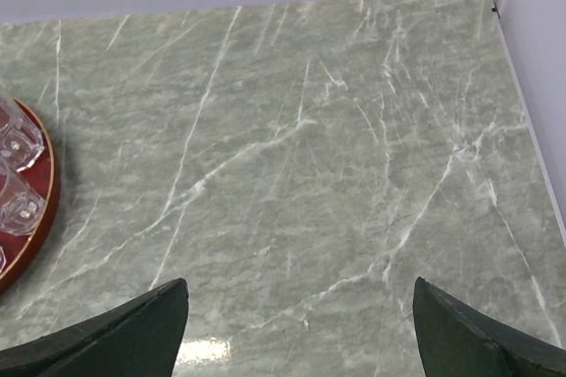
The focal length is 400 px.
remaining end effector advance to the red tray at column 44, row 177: 246 millimeters
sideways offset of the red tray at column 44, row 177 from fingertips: 289 millimeters left
